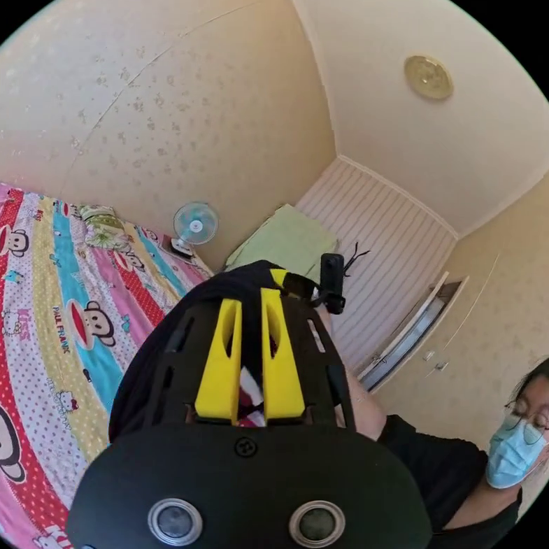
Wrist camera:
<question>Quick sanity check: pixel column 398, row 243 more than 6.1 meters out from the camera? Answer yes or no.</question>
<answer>No.</answer>
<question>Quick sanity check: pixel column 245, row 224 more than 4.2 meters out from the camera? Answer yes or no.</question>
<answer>No.</answer>
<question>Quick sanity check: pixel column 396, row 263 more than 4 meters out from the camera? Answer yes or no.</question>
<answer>No.</answer>
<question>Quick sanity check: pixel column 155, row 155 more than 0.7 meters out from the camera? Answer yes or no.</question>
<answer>Yes.</answer>
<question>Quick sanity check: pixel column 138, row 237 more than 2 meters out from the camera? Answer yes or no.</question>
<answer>No.</answer>
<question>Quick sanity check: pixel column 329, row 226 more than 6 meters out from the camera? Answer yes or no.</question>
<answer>No.</answer>
